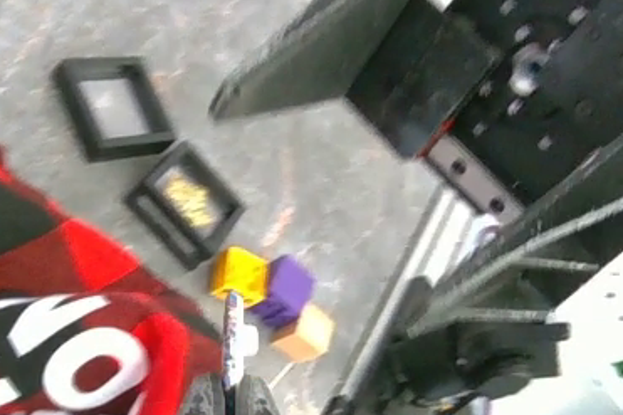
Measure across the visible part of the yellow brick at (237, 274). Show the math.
True size ≈ 4.1 cm
Edge pixels: (213, 267), (268, 284)
Size in pixels = √((268 − 213)² + (284 − 267)²) = 58 px
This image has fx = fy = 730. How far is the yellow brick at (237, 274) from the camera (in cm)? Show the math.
Depth = focal length × true size / size in pixels = 730 × 4.1 / 58 = 51.6 cm
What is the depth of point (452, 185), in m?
0.273
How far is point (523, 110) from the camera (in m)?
0.254
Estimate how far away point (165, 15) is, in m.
0.592
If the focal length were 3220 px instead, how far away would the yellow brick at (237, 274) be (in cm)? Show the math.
Depth = focal length × true size / size in pixels = 3220 × 4.1 / 58 = 227.6 cm
